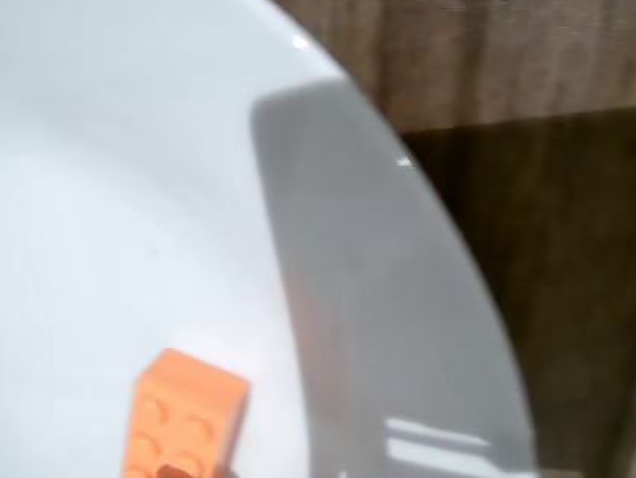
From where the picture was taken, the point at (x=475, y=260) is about 0.091 metres away.
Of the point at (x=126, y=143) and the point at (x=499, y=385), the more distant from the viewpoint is the point at (x=126, y=143).
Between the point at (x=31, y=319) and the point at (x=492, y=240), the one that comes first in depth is the point at (x=492, y=240).
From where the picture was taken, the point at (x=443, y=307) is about 0.073 metres away.
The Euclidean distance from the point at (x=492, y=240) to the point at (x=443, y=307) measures 0.021 metres.
